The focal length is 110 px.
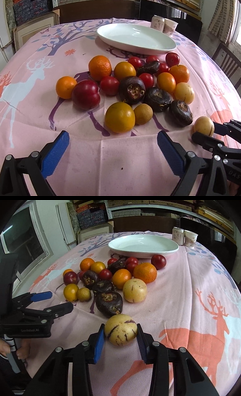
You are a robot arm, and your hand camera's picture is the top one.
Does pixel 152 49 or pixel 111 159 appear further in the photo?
pixel 152 49

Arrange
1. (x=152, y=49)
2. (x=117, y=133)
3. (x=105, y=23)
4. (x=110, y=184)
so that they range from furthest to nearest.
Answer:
1. (x=105, y=23)
2. (x=152, y=49)
3. (x=117, y=133)
4. (x=110, y=184)

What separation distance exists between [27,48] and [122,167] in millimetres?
492

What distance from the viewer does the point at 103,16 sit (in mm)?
901

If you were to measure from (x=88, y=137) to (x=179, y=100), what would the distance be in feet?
0.464

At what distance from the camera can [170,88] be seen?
0.170m

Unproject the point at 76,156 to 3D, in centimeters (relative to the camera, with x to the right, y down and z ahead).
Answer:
(-5.3, 7.0, 10.8)

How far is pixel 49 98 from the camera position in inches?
6.11

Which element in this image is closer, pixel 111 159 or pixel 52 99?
pixel 111 159

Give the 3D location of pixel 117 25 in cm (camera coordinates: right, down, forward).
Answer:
(-0.7, -28.2, 35.3)

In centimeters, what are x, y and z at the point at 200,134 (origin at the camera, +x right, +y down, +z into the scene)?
(11.8, 5.1, 11.8)

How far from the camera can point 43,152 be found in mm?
62

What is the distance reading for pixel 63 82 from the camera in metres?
0.139

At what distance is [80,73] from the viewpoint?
20.0cm

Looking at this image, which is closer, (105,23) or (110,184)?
(110,184)

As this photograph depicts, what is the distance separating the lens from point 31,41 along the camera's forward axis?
32.5cm

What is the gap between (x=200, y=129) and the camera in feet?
0.401

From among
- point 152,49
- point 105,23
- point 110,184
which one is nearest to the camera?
point 110,184

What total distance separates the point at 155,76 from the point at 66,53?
226 millimetres

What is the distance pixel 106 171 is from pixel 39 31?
1352mm

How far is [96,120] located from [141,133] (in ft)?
0.208

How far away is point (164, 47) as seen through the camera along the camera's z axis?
0.306m

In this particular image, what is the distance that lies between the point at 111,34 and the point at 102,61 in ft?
0.748
